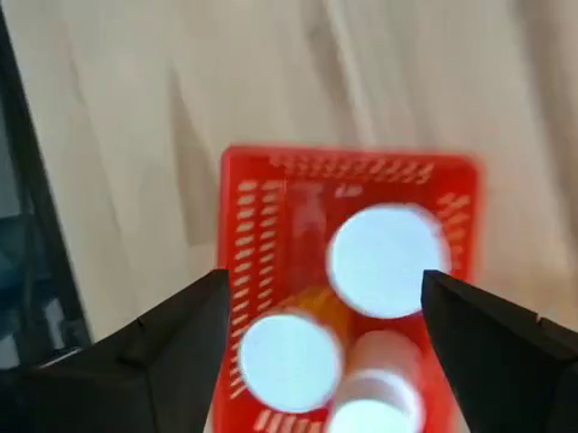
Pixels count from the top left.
the surface at (453,96) vs the surface at (94,82) farther:
The surface at (94,82).
proximity winner the surface at (47,248) vs the surface at (479,232):
The surface at (479,232).
depth at the surface at (524,195):
0.195 meters.
distance between the surface at (47,248) and the surface at (479,232):
0.292 meters.
